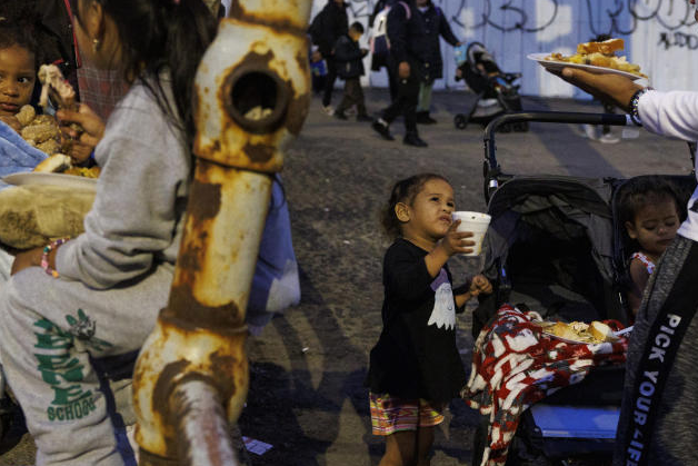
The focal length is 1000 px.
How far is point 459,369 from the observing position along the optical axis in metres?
3.43

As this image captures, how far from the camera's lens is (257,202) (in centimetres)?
170

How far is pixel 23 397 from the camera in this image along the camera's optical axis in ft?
8.55

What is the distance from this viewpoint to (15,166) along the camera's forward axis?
335 cm

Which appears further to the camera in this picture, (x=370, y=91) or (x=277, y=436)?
(x=370, y=91)

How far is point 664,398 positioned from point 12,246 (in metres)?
1.67

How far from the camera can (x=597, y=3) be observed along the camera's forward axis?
61.0 ft

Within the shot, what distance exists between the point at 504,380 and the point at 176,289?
177cm

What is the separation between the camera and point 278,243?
253cm

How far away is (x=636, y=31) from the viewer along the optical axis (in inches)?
738

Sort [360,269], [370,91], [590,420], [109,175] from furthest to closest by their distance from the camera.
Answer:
[370,91]
[360,269]
[590,420]
[109,175]

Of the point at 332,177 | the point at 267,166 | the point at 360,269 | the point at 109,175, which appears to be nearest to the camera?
the point at 267,166

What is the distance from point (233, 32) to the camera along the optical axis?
1.61 meters

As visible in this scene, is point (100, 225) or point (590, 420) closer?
point (100, 225)

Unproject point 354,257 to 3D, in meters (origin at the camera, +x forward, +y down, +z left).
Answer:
(6.79, 0.17, -0.03)

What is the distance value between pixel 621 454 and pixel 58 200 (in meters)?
1.55

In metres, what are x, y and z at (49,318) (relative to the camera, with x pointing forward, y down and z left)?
(2.46, 0.21, 0.74)

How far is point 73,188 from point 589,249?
217 cm

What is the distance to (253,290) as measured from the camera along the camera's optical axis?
2503 mm

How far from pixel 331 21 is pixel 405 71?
3.19 meters

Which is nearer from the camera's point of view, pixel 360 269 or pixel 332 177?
pixel 360 269

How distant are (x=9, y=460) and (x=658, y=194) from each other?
248 cm

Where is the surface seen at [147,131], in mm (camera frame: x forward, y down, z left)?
(2145, -218, 435)
